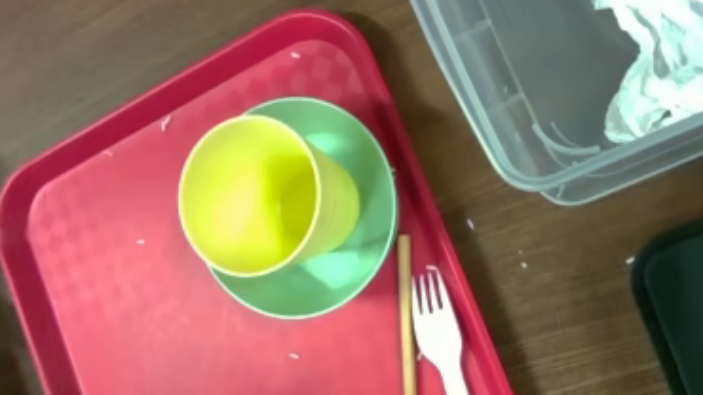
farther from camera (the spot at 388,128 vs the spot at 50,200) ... The spot at 50,200.
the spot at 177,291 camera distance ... 41.9 cm.
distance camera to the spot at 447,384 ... 34.2 cm.
